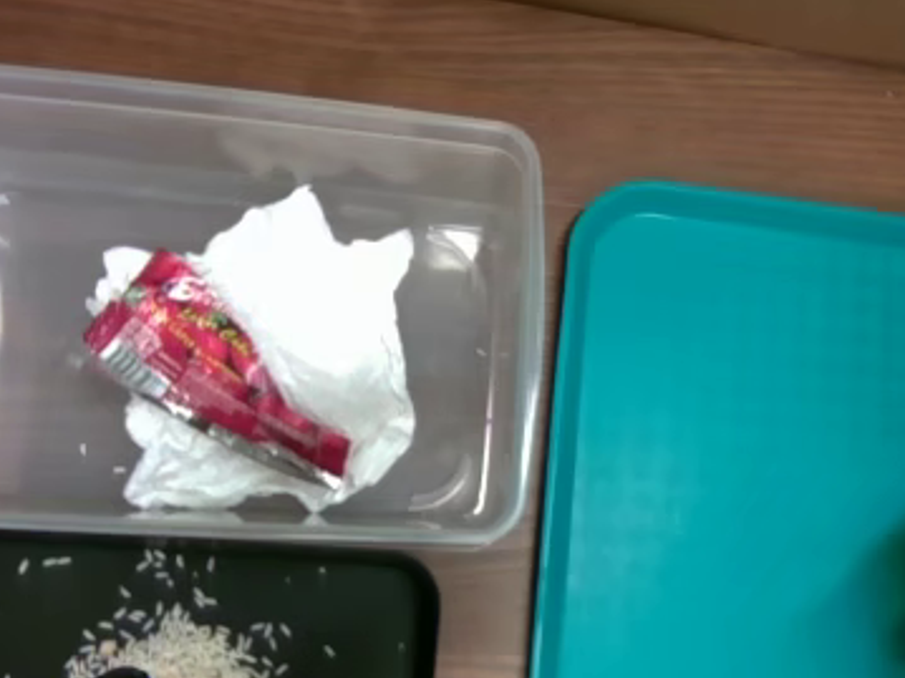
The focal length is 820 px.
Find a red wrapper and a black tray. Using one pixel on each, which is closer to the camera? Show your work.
Red wrapper: pixel (170, 346), depth ~ 37.8 cm
Black tray: pixel (356, 598), depth ~ 42.3 cm
Depths: 37.8 < 42.3
Closer: red wrapper
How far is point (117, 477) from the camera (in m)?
0.411
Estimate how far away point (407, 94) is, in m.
0.467
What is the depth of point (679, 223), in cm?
47.7
